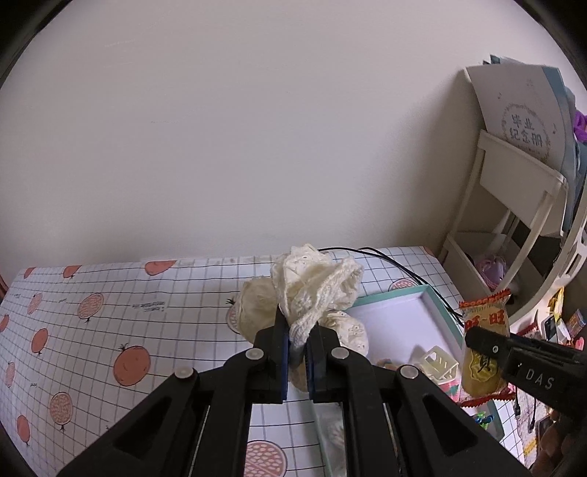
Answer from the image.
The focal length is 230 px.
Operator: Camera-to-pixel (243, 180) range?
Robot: ~35.9 centimeters
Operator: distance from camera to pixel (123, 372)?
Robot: ~21.5 centimeters
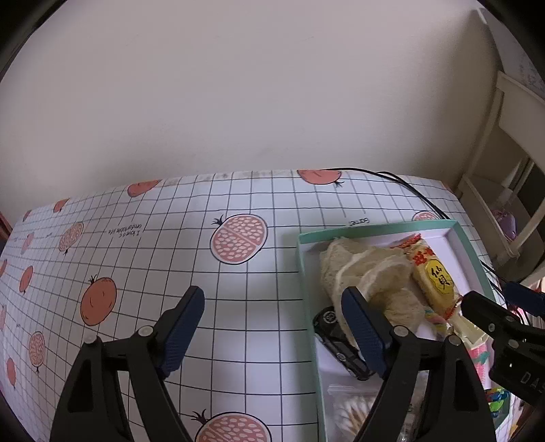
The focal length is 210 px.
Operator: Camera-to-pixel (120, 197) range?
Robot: ~29.0 centimeters
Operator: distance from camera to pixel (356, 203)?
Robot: ~26.0 centimeters
